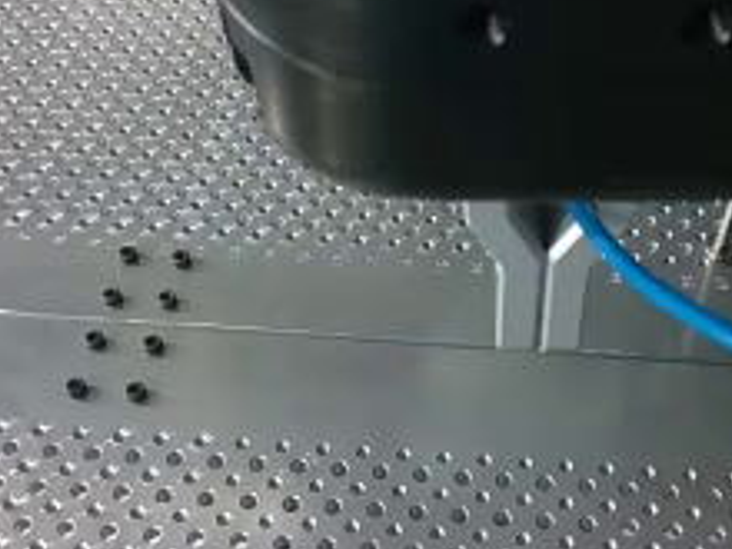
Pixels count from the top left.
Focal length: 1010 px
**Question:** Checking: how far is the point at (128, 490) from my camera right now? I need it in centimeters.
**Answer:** Roughly 49.7 cm.

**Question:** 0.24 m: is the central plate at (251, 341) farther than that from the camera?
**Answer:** Yes.

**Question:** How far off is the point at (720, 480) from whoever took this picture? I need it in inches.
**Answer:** Roughly 18.8 in.

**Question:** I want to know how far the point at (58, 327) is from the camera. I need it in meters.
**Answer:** Roughly 0.560 m.

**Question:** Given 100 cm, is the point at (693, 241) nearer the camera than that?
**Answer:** Yes.

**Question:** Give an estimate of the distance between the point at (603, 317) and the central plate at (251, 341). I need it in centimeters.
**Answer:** Roughly 19.1 cm.

